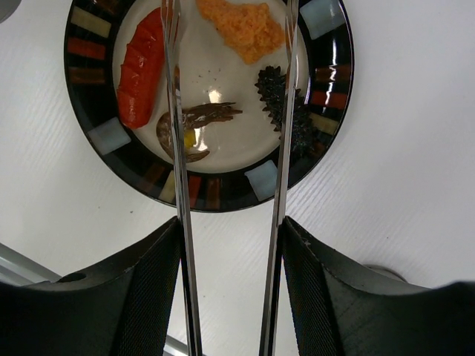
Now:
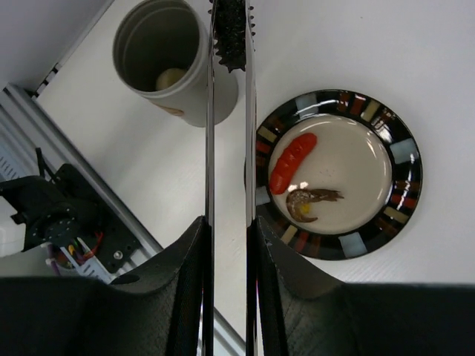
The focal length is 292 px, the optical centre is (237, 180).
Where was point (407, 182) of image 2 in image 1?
[332, 67]
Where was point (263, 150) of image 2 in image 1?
[94, 55]
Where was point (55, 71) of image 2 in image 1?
out of view
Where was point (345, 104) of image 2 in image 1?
out of view
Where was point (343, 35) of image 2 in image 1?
out of view
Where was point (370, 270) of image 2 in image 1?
[296, 206]
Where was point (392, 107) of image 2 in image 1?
out of view
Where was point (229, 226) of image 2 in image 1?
[86, 190]
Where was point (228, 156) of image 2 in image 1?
[48, 78]
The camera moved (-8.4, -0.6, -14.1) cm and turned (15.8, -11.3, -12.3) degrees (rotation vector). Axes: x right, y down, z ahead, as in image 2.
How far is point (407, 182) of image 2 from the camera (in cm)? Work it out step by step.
In image 1: (332, 67)
Lens distortion: small
Corrected for the turn = (332, 67) rotated by (-15.8, 11.3, 12.3) degrees = (408, 175)
Shift in y = 175 - 182 = -7 px, too small to triangulate
Estimated depth ≈ 35.9 cm
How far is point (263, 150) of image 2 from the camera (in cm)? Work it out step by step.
In image 1: (94, 55)
Lens distortion: small
Corrected for the turn = (94, 55) rotated by (-15.8, 11.3, 12.3) degrees = (185, 129)
Shift in x = 185 - 263 = -78 px
Pixels from centre = 185 - 237 = -52 px
Depth = (focal length · move right - pixels from centre · move ahead) / shift = (292 · (-8.4) - (-52) · (-14.1)) / (-78) = (-2452.8 - 733.2) / (-78) = -3186 / (-78) = 40.8 cm
